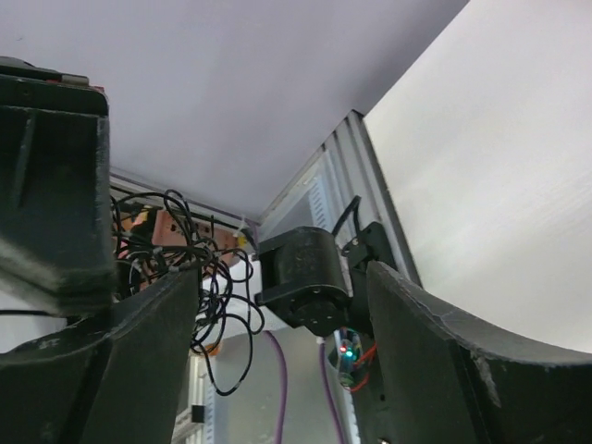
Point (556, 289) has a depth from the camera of twelve inches.
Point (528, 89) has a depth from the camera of fourteen inches.
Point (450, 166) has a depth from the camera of sixteen inches.
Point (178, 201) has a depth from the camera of twenty-seven inches.
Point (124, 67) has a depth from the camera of twenty-one inches.
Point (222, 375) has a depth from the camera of twenty-eight inches.
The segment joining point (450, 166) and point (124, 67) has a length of seventeen inches.
